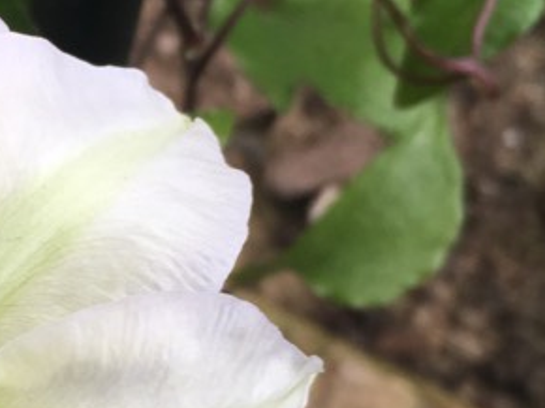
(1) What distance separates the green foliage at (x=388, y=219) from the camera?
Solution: 38.4 cm
